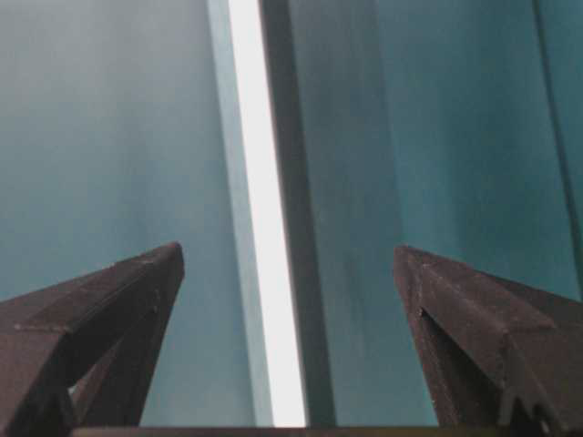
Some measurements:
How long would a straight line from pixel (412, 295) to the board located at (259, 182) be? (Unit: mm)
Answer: Around 209 mm, point to point.
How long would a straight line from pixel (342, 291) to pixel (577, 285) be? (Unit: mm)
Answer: Around 132 mm, point to point.
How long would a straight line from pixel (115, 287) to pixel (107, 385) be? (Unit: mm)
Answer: Around 22 mm, point to point.
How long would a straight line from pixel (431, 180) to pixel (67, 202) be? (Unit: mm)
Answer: Around 214 mm, point to point.
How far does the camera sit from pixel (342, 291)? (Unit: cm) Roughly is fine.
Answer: Approximately 34 cm.
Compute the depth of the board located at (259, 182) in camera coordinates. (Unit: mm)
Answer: The board located at (259, 182) sits about 345 mm away.
